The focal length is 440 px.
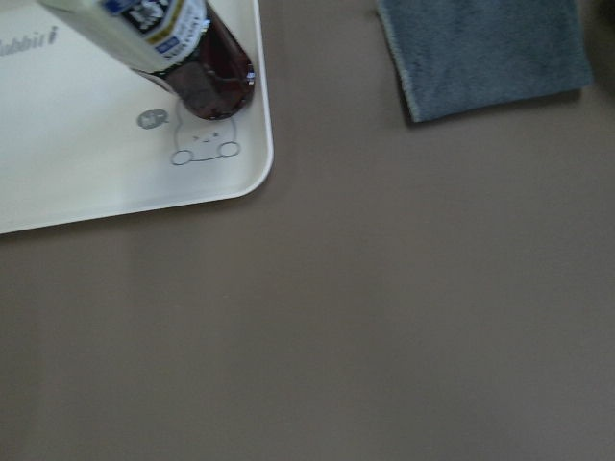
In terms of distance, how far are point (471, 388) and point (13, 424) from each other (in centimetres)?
38.4

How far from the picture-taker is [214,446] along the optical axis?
0.350 metres

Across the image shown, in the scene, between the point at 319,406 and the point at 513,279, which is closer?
the point at 513,279

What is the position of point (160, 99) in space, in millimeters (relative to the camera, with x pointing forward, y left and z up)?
(375, 125, 110)

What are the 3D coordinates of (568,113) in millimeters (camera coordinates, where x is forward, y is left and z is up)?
(314, -184, 82)

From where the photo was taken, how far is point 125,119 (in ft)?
1.249

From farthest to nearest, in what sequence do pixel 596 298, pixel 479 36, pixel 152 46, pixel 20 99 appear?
pixel 20 99
pixel 479 36
pixel 596 298
pixel 152 46

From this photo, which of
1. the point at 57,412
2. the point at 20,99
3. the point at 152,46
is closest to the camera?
the point at 152,46

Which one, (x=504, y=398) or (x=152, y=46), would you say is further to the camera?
(x=504, y=398)

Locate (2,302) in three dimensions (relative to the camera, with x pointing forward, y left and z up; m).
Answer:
(0.396, 0.274, -0.065)

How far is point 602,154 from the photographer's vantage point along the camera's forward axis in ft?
1.012

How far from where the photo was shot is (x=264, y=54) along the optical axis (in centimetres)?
36.1

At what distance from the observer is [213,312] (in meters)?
0.357

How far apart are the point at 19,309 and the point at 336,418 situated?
292 mm

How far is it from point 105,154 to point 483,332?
0.337 meters

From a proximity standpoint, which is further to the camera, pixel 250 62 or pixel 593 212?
pixel 250 62

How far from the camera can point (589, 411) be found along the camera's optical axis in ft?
0.988

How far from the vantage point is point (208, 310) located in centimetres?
35.8

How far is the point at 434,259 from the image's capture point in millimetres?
326

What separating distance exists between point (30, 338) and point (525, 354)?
403 millimetres

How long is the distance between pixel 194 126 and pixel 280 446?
26.3 cm

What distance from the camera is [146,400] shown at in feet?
1.193

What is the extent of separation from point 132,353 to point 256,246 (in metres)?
0.139
